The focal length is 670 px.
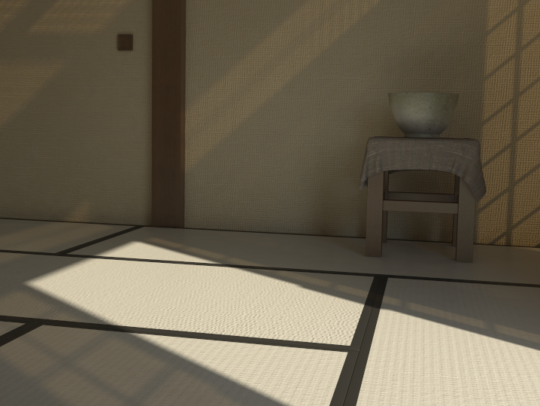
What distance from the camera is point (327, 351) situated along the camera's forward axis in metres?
1.91

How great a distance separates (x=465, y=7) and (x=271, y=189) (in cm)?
153

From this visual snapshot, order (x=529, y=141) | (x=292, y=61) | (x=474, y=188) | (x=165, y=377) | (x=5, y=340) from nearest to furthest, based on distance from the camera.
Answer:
(x=165, y=377) → (x=5, y=340) → (x=474, y=188) → (x=529, y=141) → (x=292, y=61)

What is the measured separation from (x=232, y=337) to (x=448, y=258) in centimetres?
163

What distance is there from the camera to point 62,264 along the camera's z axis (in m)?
3.01

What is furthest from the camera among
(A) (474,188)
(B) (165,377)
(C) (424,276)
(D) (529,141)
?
(D) (529,141)

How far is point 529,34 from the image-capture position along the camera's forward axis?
3.64m

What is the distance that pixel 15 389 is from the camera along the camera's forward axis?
5.29 ft

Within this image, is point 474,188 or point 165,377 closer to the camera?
point 165,377

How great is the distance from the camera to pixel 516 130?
146 inches

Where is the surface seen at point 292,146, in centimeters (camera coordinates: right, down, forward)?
(13, -34, 401)

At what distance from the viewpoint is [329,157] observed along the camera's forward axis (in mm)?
3965

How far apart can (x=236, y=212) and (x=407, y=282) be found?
62.4 inches

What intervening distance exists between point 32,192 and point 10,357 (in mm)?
2802

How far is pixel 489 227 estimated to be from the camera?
3.80m

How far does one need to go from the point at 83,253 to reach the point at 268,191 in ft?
4.08

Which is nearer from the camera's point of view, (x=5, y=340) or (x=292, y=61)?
(x=5, y=340)

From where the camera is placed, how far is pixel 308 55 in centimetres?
393

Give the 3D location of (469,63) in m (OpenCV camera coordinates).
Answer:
(1.13, -0.79, 3.73)

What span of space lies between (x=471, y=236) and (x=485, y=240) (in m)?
0.68

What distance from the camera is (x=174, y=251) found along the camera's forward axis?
11.1ft

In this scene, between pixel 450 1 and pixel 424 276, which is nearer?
pixel 424 276

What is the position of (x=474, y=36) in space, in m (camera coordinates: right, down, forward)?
(1.15, -0.93, 3.71)
